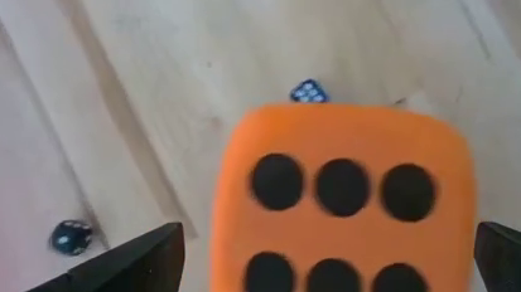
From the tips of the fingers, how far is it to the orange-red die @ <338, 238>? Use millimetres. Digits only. 9
